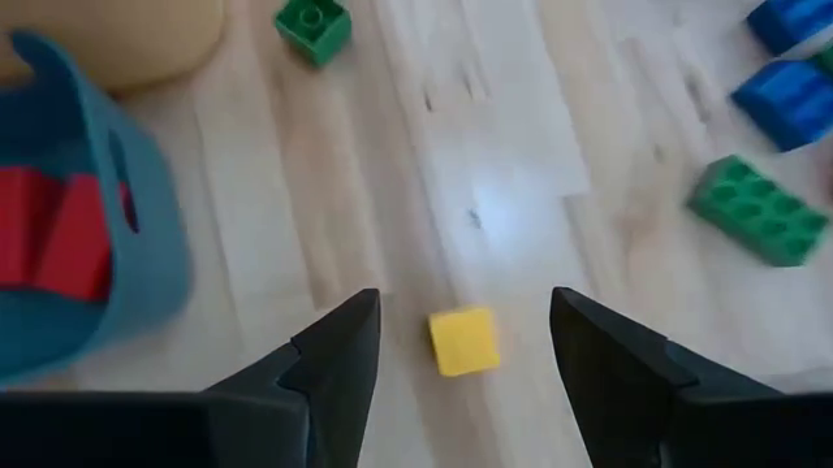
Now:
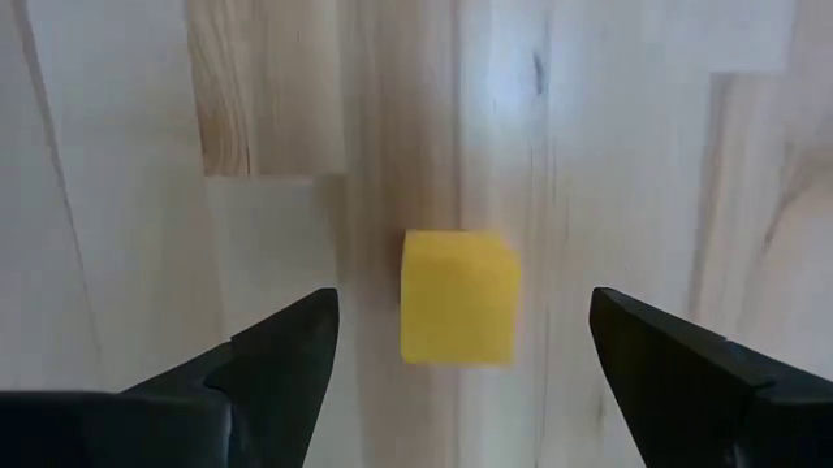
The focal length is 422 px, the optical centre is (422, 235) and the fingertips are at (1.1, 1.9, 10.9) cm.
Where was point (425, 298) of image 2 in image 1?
[446, 338]
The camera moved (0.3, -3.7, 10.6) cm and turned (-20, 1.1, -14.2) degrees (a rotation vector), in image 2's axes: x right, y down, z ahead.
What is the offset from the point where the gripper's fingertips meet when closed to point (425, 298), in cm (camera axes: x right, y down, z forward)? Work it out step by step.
In image 1: (446, 338)
Lens distortion: small
Without the rotation = (446, 338) rotated by (20, -1.1, 14.2) degrees = (430, 192)
Parallax in y = 192 - 298 = -106 px
Pixels from centre = 192 - 235 = -43 px
Depth = (focal length * move down - pixels from centre * move ahead) / parallax = (422 * (-3.7) - (-43) * 10.6) / (-106) = (-1561.4 - (-455.8)) / (-106) = -1105.6 / (-106) = 10.4 cm
Right of the camera = (x - centre x) * depth / focal length = (425 - 422) * 10.4 / 422 = 0.1 cm
Down from the camera = (y - centre y) * depth / focal length = (298 - 235) * 10.4 / 422 = 1.6 cm
Offset = (right, down, depth) - fingertips = (0.1, 1.6, 10.4) - (1.1, 1.9, 10.9) = (-1.0, -0.3, -0.5) cm
Between the fingers? yes
